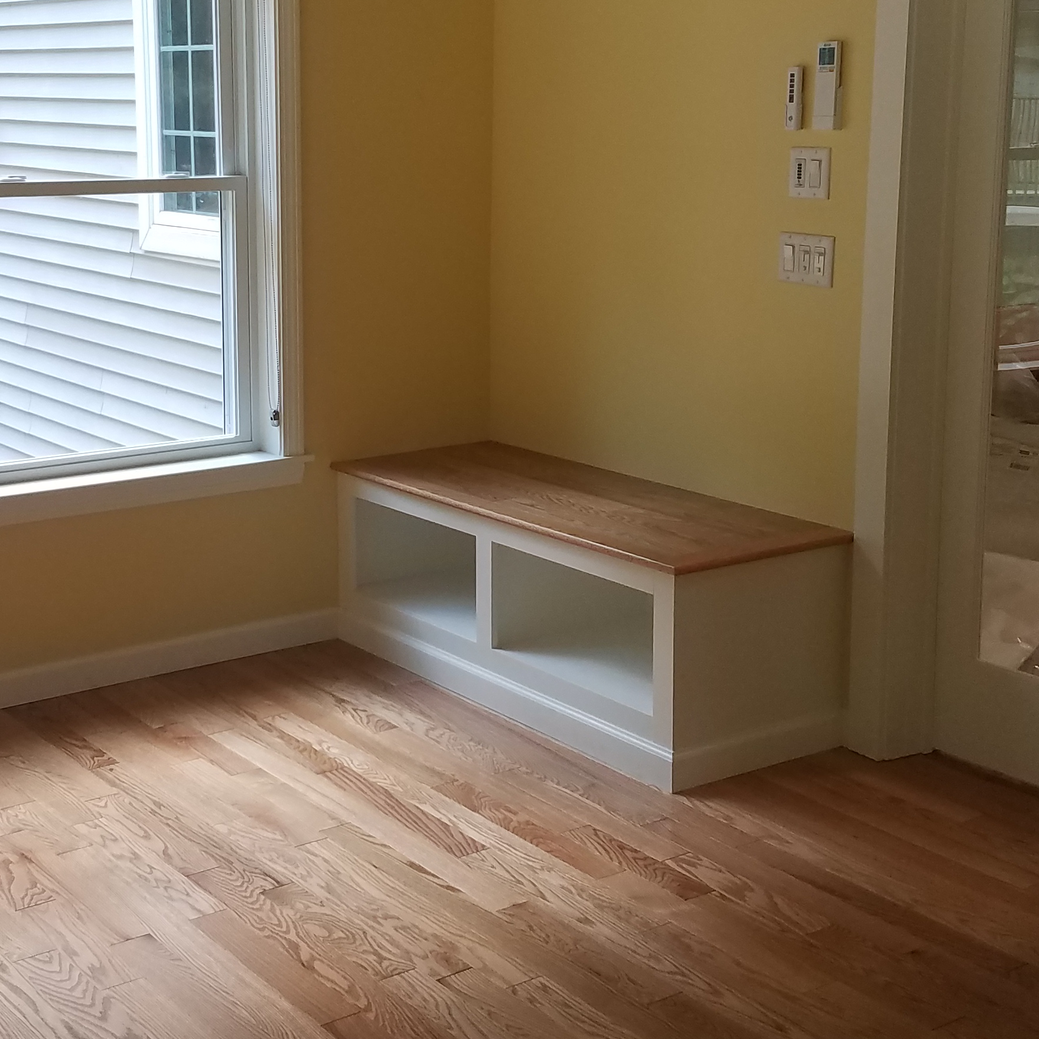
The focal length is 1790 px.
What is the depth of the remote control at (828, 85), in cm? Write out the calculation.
Opposite edges: (829, 40), (824, 130)
Real size parallel to the image plane: about 20.2 cm
Size in the image = sqrt((829 - 824)^2 + (130 - 40)^2) = 90 px
Depth = focal length * real size / size in the image = 1790 * 20.2 / 90 = 401.8 cm
